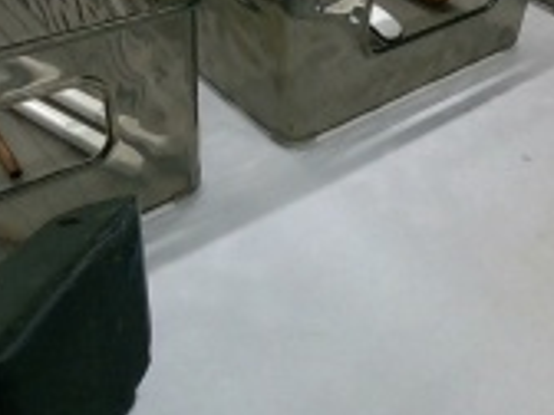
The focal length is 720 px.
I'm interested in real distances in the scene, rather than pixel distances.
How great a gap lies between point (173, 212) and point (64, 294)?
0.181 meters

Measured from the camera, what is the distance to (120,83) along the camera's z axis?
0.704 feet

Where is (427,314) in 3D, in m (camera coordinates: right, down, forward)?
(0.048, 0.034, 0.226)

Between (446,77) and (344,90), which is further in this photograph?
(446,77)

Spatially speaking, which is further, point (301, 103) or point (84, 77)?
point (301, 103)

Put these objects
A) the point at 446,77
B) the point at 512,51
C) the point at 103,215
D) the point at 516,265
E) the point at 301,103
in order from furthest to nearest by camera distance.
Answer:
1. the point at 512,51
2. the point at 446,77
3. the point at 301,103
4. the point at 516,265
5. the point at 103,215

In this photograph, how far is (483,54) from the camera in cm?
32.9

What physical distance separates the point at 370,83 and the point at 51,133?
0.126 m

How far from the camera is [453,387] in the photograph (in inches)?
8.12

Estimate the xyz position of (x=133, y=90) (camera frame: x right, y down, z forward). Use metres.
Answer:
(-0.042, -0.035, 0.220)

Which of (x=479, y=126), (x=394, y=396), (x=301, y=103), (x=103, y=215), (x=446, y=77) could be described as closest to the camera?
(x=103, y=215)

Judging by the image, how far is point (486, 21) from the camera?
31.4 centimetres

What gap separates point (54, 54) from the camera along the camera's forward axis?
0.643ft

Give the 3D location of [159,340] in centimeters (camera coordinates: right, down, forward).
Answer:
(-3.4, 3.9, 21.8)

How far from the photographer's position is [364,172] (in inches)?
10.81

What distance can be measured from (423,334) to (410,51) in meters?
0.127

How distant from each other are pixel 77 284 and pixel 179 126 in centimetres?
16.3

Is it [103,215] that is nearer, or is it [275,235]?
[103,215]

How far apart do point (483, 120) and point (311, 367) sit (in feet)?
0.480

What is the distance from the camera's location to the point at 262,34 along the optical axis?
0.261 metres

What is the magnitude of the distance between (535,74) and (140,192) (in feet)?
0.651

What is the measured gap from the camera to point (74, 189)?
22.8cm

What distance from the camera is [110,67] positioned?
209mm
